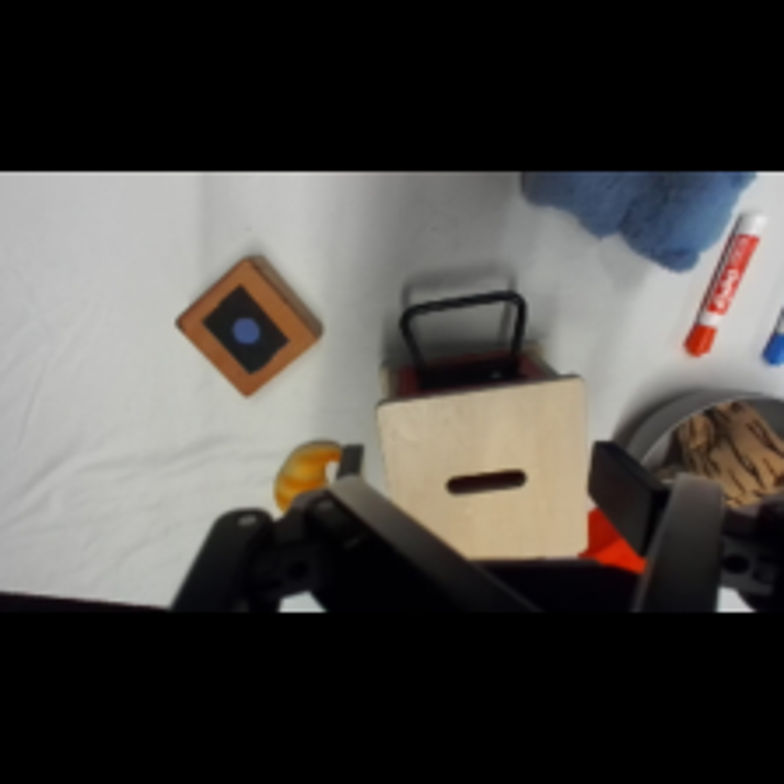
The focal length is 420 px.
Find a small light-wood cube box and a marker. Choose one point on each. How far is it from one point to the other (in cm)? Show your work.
Small light-wood cube box: at (250, 323), depth ≈ 36.6 cm
Marker: at (750, 225), depth ≈ 36.2 cm
Offset across the image ≈ 43.7 cm
Depth offset = 36.6 − 36.2 = 0.4 cm
Distance = √(offset across the image² + depth offset²) = √(43.7² + 0.4²) = 43.7 cm
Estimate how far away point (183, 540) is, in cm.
49.2
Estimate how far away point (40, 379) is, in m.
0.42
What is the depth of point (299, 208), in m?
0.37
